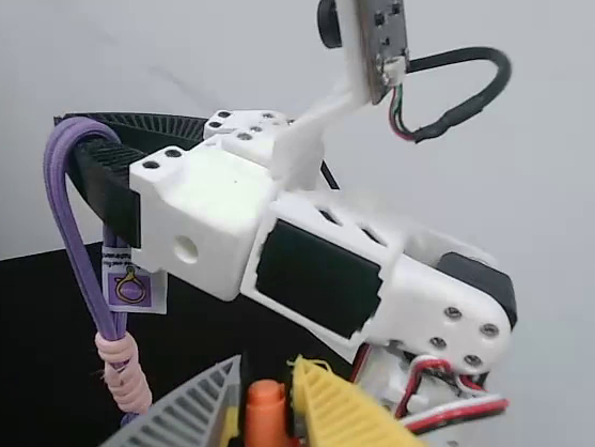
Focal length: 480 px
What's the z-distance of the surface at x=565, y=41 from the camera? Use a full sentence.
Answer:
The surface at x=565, y=41 sits 62.6 cm from the camera.
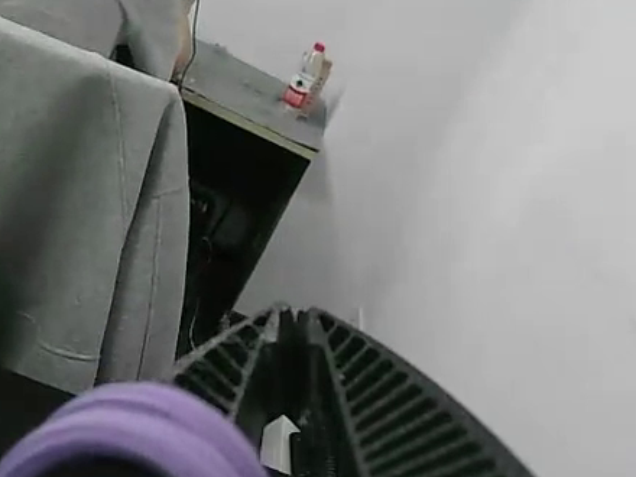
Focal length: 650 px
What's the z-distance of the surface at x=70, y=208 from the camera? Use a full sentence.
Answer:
The surface at x=70, y=208 sits 72.1 cm from the camera.
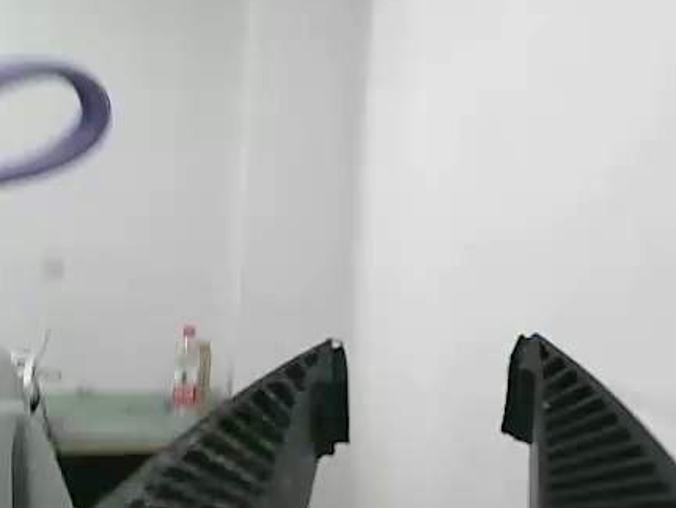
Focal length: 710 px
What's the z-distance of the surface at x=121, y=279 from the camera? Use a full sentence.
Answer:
The surface at x=121, y=279 sits 190.2 cm from the camera.
